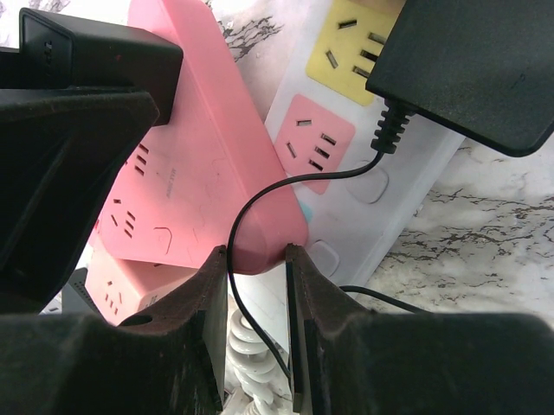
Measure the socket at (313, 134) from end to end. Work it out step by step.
Physical size ≈ 3.1 cm
Endpoints: (294, 174), (326, 110)
Apparent size = √((326 − 294)² + (174 − 110)²) = 72 px
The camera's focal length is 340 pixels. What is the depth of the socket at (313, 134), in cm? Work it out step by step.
Distance from the camera = focal length × physical size ÷ apparent size = 340 × 3.1 ÷ 72 = 14.6 cm
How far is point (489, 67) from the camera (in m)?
0.074
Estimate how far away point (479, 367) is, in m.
0.031
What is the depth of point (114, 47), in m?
0.111
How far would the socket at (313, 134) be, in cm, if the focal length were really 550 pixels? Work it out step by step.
Distance from the camera = focal length × physical size ÷ apparent size = 550 × 3.1 ÷ 72 = 23.7 cm
